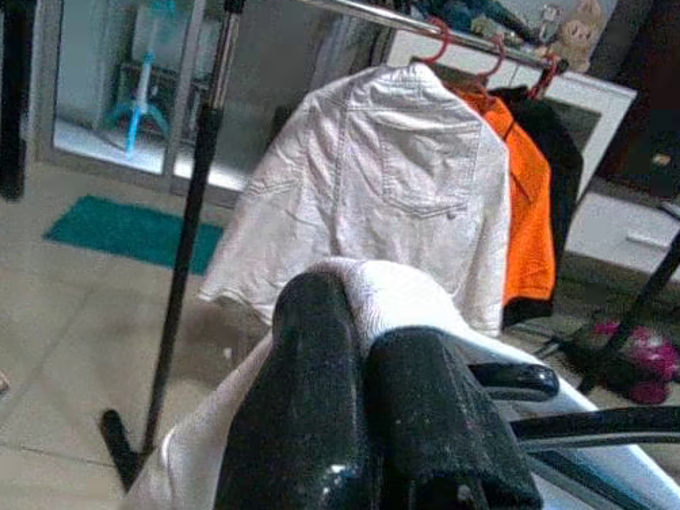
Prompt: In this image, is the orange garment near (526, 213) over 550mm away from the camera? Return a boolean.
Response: True

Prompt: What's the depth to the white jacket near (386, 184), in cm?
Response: 88.6cm

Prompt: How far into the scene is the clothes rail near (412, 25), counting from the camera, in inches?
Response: 30.6in

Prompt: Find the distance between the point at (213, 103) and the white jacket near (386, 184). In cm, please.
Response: 32.5cm

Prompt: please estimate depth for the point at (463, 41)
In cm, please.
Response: 86.8cm

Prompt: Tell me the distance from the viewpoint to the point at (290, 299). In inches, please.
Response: 3.5in

